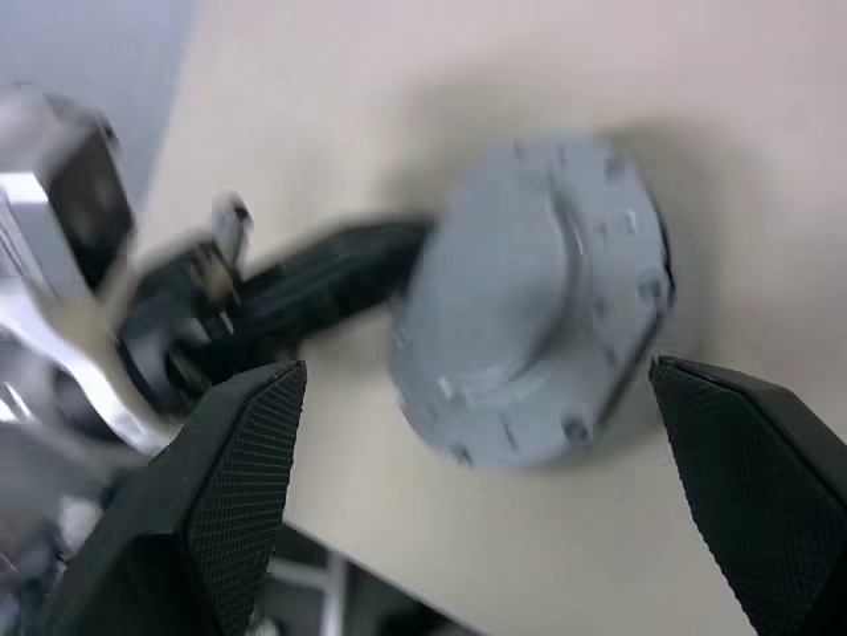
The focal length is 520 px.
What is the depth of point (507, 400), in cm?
13.3
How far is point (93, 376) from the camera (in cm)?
15.0
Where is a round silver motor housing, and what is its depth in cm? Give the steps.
Pixel: (539, 298)
Edge pixels: (451, 456), (615, 149)
Span in the image = sqrt((615 - 451)^2 + (456 - 149)^2) = 348 px
Actual span ≈ 9.0 cm
Depth = focal length * actual span / span in the image = 520 * 9.0 / 348 = 13.4 cm
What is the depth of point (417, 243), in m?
0.167
